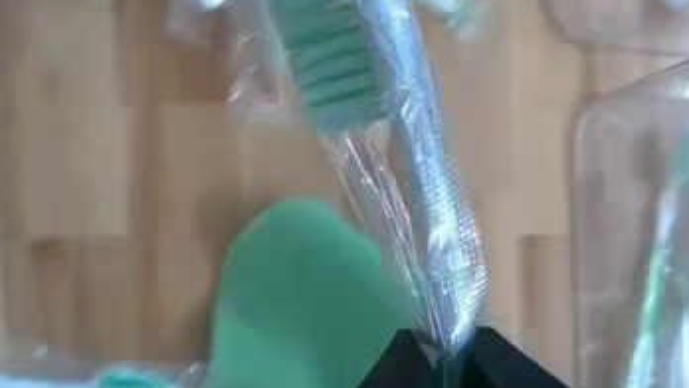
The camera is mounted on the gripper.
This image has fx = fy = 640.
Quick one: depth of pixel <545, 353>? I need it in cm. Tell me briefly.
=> About 30.9 cm.
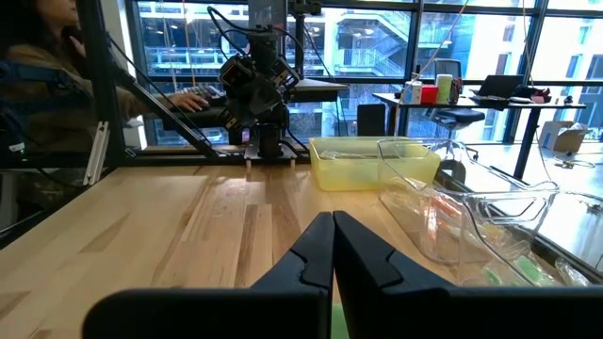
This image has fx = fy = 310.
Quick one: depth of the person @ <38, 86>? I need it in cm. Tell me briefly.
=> About 71.8 cm.
